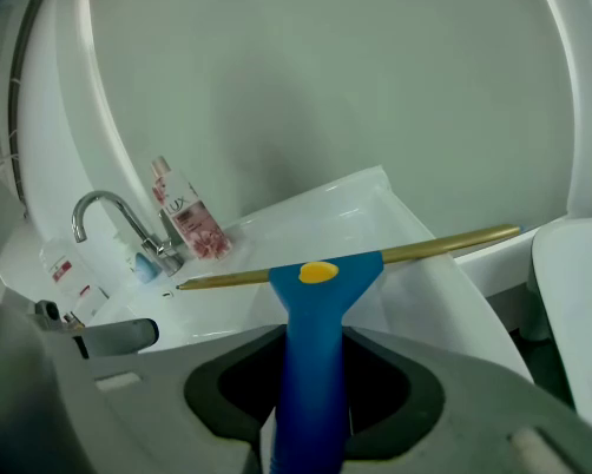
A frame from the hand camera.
1. I'd like the distance from the camera to the squeegee near x=317, y=296. (in meters) Just the number.
0.103
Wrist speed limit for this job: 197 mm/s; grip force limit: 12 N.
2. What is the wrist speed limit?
The wrist speed limit is 197 mm/s.
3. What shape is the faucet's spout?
A curved, hooked arch
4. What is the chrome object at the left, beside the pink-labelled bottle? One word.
Faucet
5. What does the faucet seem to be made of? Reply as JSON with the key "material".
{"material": "metal"}
6. Estimate the camera's range to pixel x=333, y=232. (in meters) Just the number.
0.273
